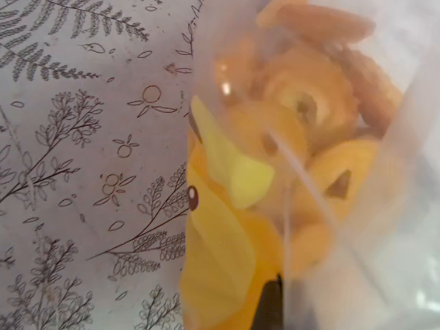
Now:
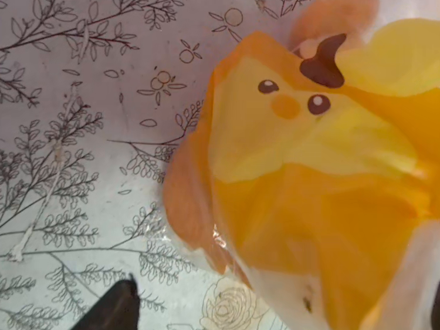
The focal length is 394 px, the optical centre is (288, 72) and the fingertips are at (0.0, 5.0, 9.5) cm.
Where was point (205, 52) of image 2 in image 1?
[139, 138]
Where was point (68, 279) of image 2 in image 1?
out of view
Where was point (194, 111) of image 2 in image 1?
[153, 193]
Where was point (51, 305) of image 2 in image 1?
out of view
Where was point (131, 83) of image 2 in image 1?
[85, 201]
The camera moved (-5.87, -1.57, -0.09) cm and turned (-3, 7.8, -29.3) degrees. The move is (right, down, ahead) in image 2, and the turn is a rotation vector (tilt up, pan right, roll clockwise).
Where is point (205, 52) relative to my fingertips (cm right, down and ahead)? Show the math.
Match in image 1: (139, 138)
Lens distortion: small
Without the rotation = (139, 138) rotated by (3, -7.8, 29.3) degrees = (67, 21)
Disparity in x = 67 - 205 = -138 px
Pixels from centre = 67 - 288 = -221 px
Depth = (focal length · move right - pixels from centre · move ahead) / disparity = (394 · (-5.87) - (-221) · (-0.09)) / (-138) = (-2312.78 - 19.89) / (-138) = -2332.67 / (-138) = 16.9 cm
Right of the camera = (x - centre x) · depth / focal length = (205 - 288) · 16.9 / 394 = -3.6 cm
Down from the camera = (y - centre y) · depth / focal length = (52 - 72) · 16.9 / 394 = -0.9 cm
From the fingertips = (right, down, depth) - fingertips = (-3.6, -0.9, 16.9) - (0.0, 5.0, 9.5) = (-3.6, -5.9, 7.4) cm
Between the fingers? no
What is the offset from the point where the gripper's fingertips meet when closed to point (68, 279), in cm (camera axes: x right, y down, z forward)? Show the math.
Match in image 1: out of view, so can't triangulate
Depth ≈ 15.0 cm
Right of the camera ≈ -8.4 cm
Down from the camera ≈ 7.4 cm
From the fingertips = (right, down, depth) - fingertips = (-8.4, 7.4, 15.0) - (0.0, 5.0, 9.5) = (-8.4, 2.4, 5.5) cm
Between the fingers? no
